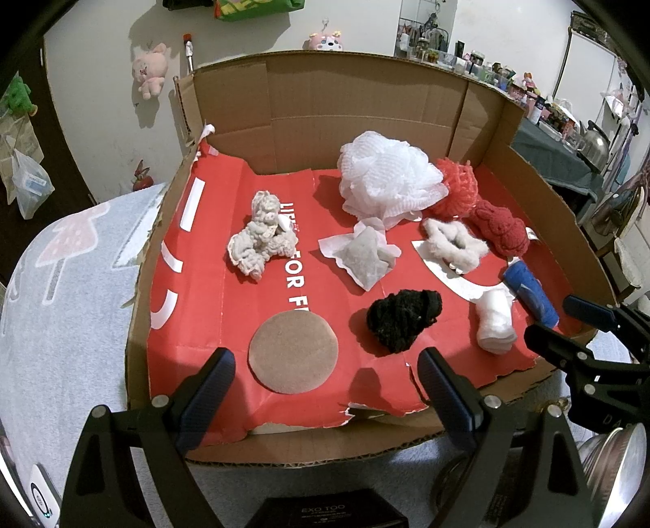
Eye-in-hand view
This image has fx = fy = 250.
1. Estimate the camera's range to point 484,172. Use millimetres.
269 millimetres.
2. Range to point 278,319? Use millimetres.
155 millimetres.
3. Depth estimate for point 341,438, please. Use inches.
4.2 inches.
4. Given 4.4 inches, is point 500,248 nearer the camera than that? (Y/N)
N.
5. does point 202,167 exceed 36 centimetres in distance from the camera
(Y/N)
N.
